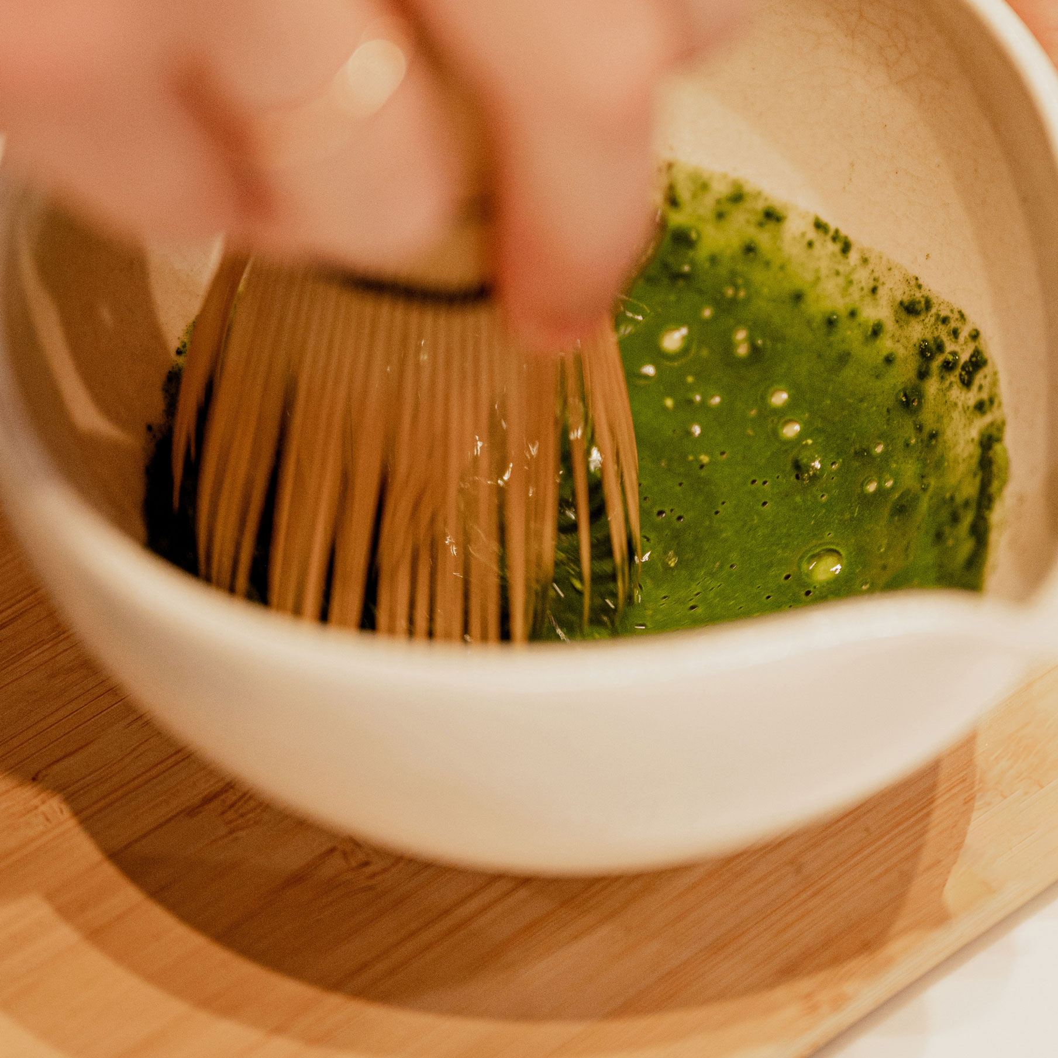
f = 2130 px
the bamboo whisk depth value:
10 inches
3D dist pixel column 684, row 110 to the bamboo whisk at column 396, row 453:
3 inches
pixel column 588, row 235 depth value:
8 inches
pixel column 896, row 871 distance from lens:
10 inches
